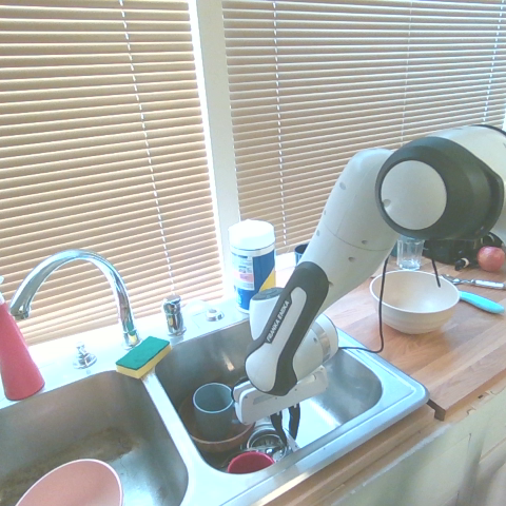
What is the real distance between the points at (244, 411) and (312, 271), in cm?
37.7
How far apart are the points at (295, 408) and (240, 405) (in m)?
0.130
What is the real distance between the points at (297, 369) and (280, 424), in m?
0.261
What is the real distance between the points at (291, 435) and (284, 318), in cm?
39.7
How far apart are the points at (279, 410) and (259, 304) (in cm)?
24.1
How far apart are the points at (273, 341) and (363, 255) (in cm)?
19.2
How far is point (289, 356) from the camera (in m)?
0.629
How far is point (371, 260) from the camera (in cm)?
57.3
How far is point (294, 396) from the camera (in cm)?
84.8
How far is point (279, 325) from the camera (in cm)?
62.4
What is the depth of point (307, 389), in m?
0.857
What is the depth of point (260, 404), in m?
0.818
